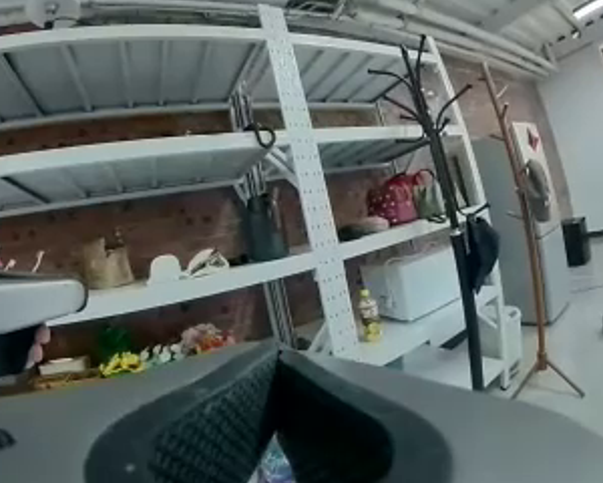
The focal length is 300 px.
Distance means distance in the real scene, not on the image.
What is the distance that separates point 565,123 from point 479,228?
4.249 metres

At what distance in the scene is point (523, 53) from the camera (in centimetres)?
264.0

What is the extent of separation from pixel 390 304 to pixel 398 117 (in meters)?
1.380

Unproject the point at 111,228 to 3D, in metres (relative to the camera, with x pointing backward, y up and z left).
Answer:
(-1.263, 0.042, 0.881)

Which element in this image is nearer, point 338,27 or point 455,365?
point 455,365

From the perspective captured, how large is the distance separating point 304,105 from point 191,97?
0.672 m

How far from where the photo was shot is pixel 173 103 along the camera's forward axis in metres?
1.328

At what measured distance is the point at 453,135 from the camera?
138.2 centimetres

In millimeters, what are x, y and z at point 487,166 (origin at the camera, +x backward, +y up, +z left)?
(-2035, 532, -1404)

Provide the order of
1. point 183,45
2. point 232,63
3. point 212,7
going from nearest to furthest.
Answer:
point 183,45 → point 232,63 → point 212,7

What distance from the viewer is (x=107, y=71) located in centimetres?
91.8

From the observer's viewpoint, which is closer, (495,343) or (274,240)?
(274,240)

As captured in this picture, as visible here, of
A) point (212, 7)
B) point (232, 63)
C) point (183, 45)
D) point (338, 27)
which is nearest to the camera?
point (183, 45)

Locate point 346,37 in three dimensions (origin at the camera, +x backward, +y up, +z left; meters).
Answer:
(-1.966, 1.532, -0.359)

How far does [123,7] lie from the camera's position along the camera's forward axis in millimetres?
1163

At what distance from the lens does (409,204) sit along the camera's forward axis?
1.344 m

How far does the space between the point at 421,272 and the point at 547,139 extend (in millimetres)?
3991

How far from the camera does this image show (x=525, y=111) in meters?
3.243

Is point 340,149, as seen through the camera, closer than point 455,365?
Yes

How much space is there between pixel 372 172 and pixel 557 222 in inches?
63.69

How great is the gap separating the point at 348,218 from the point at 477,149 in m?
1.216

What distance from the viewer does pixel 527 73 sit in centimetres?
323.3

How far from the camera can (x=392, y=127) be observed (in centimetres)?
117.9
